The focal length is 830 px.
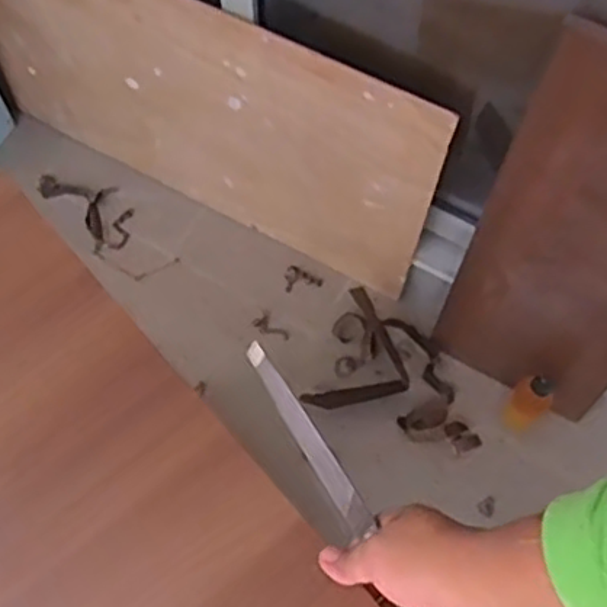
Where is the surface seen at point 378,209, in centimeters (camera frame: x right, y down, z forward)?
(10.6, -13.3, 119.4)

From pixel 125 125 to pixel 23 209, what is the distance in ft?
2.37

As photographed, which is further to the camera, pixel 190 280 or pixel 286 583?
pixel 190 280

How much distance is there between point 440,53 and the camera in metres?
1.04

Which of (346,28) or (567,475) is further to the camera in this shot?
(567,475)

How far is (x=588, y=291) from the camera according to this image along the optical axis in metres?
1.06

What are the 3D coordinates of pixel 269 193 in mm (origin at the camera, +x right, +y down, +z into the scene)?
(-55, -173, 1314)

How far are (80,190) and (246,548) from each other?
102.5 cm

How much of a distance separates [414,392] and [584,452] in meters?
0.27

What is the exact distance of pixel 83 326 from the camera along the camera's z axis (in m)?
0.62

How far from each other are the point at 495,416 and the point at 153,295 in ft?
1.92

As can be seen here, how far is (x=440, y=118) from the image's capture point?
3.389ft

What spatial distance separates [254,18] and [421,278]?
0.50 m

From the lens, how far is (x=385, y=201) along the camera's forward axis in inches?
46.26

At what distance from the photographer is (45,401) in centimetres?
60.3

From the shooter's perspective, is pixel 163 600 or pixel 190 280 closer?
pixel 163 600

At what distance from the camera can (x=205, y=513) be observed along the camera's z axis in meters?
0.58

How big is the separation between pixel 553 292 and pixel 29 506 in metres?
0.75

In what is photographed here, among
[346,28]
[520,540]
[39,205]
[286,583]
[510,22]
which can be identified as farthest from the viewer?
[39,205]

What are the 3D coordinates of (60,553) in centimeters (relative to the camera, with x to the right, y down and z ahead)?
(-17.1, 17.6, 56.8)

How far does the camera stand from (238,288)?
137.1cm

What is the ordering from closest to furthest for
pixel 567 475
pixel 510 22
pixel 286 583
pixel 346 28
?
pixel 286 583 → pixel 510 22 → pixel 346 28 → pixel 567 475

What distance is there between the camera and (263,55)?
1.09 m
